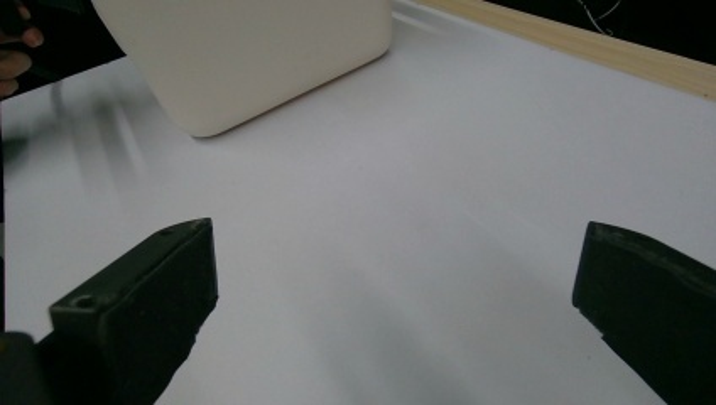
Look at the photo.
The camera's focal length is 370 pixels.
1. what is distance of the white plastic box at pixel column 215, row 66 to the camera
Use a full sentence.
Looking through the camera, the white plastic box at pixel column 215, row 66 is about 298 millimetres away.
